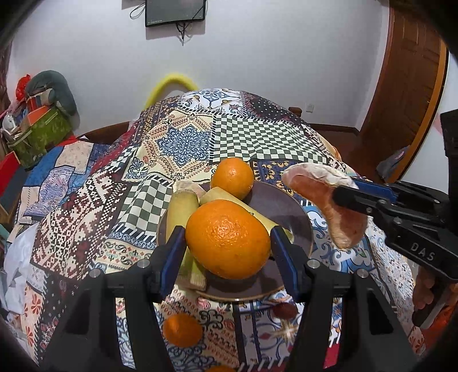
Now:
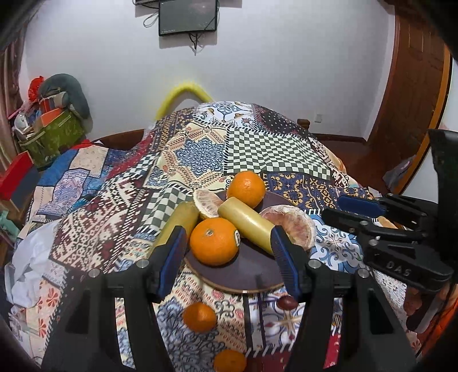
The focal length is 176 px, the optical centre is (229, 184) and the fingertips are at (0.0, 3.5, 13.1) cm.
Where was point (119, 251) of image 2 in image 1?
[93, 254]
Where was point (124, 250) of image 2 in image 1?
[98, 253]
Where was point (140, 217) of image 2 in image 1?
[116, 214]
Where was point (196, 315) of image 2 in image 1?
[179, 327]
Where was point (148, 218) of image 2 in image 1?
[124, 215]
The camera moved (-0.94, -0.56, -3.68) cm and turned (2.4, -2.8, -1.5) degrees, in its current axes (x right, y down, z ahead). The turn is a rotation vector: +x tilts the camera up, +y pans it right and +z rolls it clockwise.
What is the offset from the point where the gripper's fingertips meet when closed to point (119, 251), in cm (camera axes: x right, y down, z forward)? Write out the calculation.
Match in image 1: (93, 254)
Lens distortion: too large to triangulate
Depth by eye: about 20.0 cm
Right of the camera: about -15.5 cm
Down from the camera: about 9.5 cm
Offset = (right, down, depth) - fingertips = (-15.5, 9.5, 20.0) - (0.0, 3.5, 13.1) = (-15.5, 6.0, 6.9) cm
Is that point where the fingertips would close? no
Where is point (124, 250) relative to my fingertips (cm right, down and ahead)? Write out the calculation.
Match in image 1: (98, 253)
Lens distortion: too large to triangulate
Depth by eye: about 19.8 cm
Right of the camera: about -14.3 cm
Down from the camera: about 9.1 cm
Offset = (right, down, depth) - fingertips = (-14.3, 9.1, 19.8) - (0.0, 3.5, 13.1) = (-14.3, 5.6, 6.7) cm
Is that point where the fingertips would close? no
